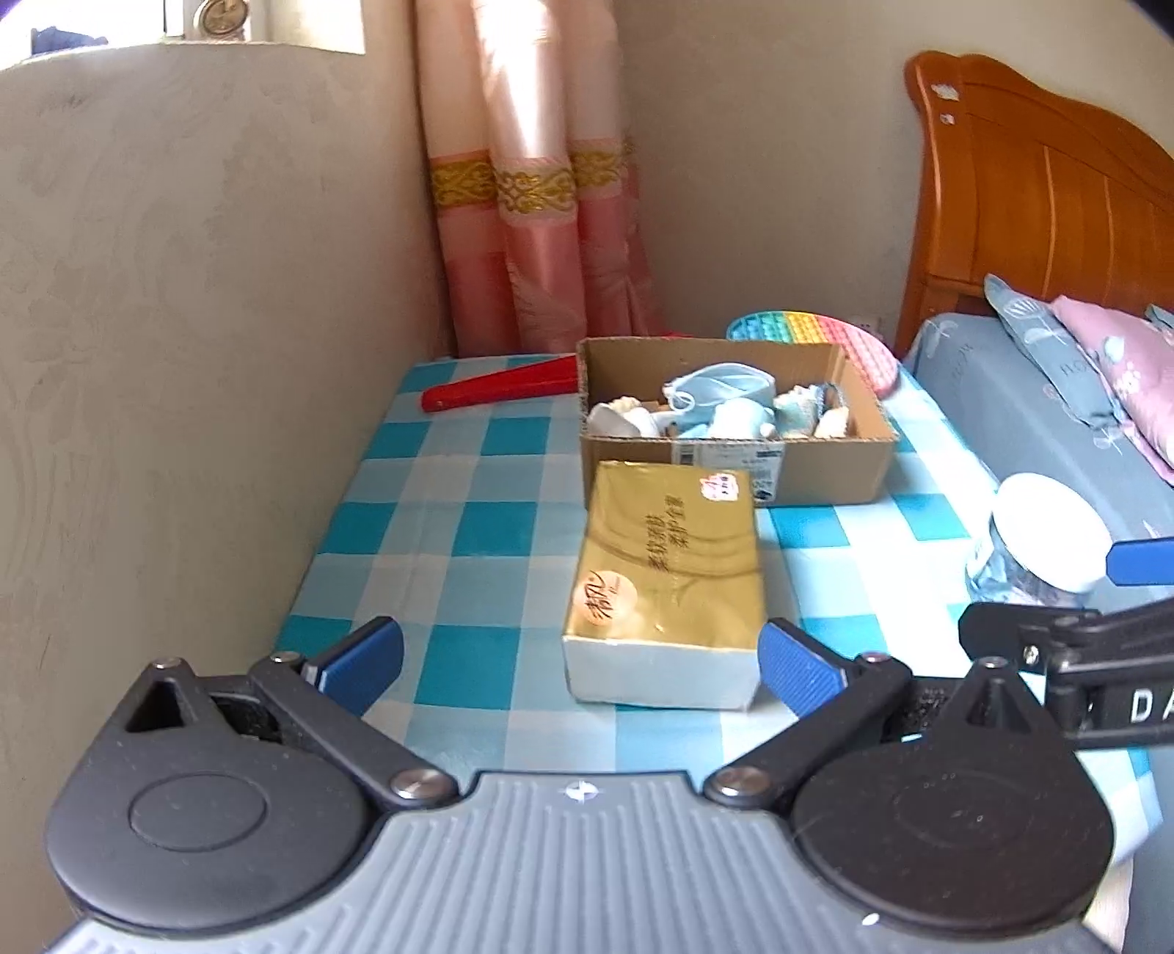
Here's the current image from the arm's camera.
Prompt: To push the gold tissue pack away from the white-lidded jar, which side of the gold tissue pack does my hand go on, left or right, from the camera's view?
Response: right

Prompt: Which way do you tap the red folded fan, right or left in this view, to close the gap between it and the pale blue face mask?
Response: right

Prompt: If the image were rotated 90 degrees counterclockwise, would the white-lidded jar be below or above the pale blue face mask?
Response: above

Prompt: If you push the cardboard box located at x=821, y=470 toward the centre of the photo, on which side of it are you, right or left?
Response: right

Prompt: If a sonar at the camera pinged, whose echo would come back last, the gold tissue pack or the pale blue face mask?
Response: the pale blue face mask

